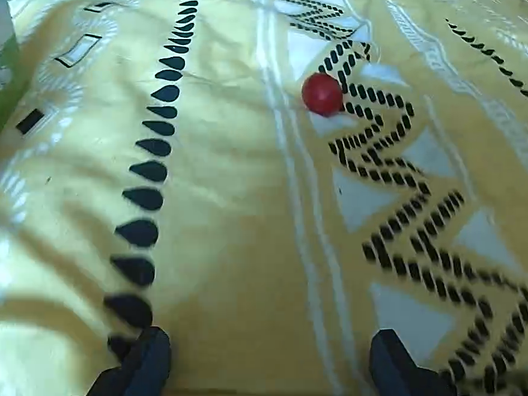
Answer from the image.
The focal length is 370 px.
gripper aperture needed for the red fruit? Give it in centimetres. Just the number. 2.7
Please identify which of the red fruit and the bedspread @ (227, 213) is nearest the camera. bedspread
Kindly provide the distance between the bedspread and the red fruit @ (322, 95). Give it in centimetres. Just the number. 11.3
